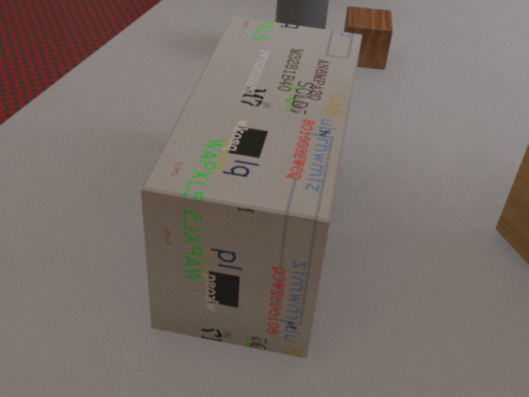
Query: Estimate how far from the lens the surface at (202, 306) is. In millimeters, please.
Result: 246 millimetres
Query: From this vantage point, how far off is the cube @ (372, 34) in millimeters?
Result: 411 millimetres
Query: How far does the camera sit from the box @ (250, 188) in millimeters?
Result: 218 millimetres
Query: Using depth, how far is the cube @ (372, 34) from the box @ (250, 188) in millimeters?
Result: 227 millimetres
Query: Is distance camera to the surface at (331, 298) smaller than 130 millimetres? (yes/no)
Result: No
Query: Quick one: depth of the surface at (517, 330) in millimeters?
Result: 272 millimetres
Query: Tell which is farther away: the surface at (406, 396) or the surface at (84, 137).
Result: The surface at (84, 137)
